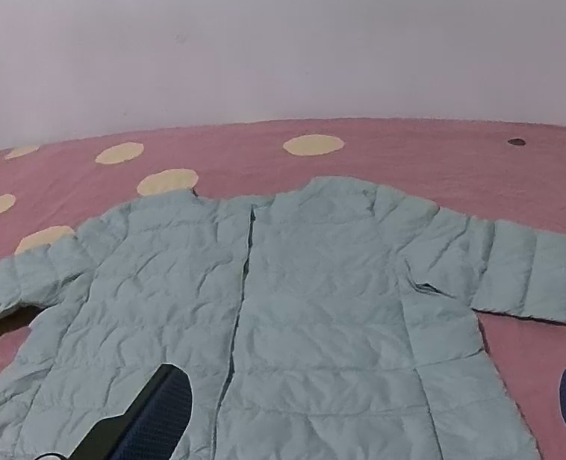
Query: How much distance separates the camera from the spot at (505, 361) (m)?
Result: 0.369 metres.
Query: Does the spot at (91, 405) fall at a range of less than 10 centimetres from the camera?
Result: No.
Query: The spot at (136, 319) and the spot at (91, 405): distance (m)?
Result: 0.114 metres.
